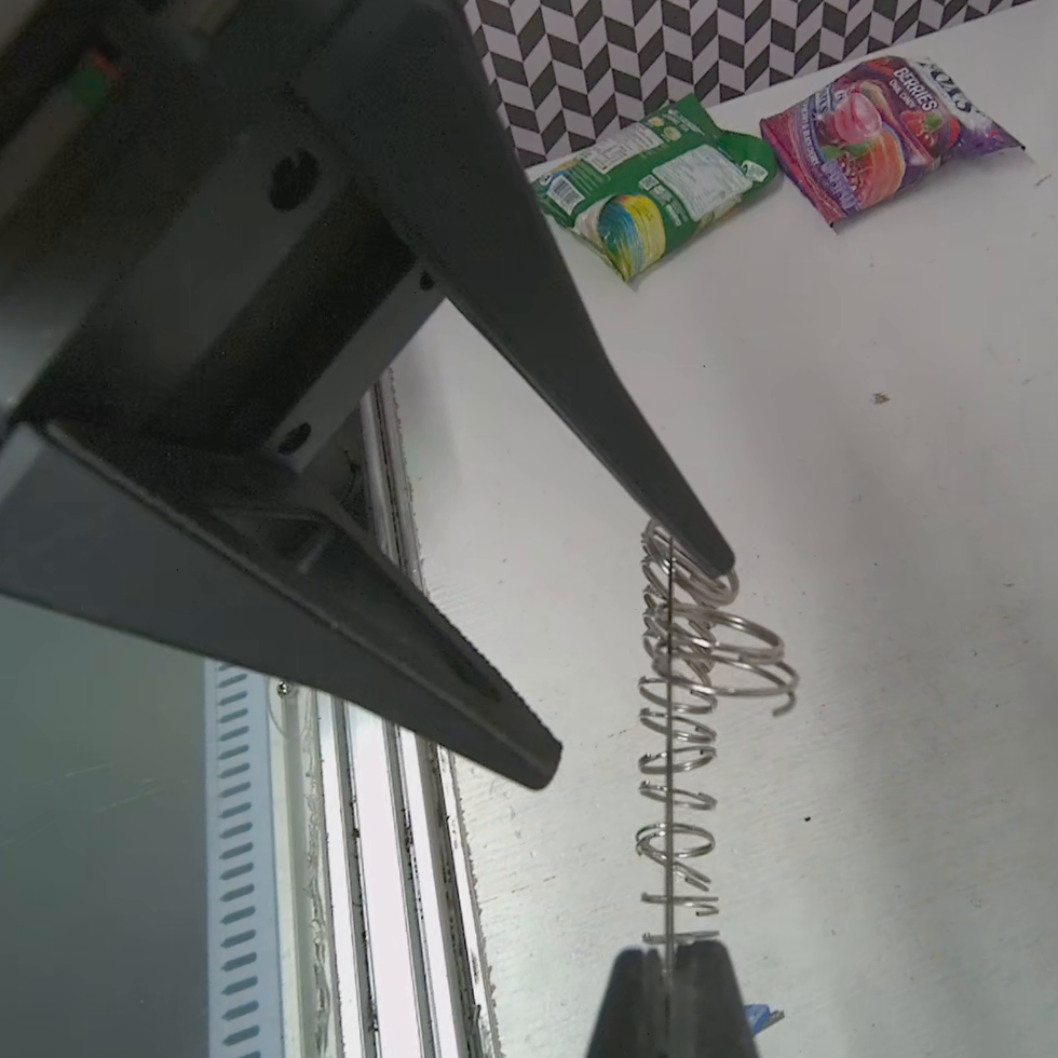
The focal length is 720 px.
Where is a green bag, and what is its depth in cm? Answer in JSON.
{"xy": [653, 184], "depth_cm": 56.2}
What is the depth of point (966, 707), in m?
0.393
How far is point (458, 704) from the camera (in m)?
0.109
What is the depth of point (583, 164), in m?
0.587
